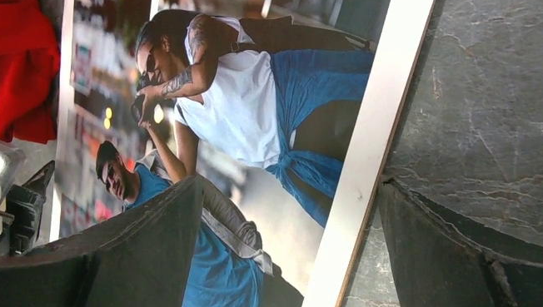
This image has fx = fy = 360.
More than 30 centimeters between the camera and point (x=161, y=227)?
No.
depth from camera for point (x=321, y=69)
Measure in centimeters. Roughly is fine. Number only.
16
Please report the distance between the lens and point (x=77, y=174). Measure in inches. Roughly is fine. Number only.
13
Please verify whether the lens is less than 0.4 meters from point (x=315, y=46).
Yes.
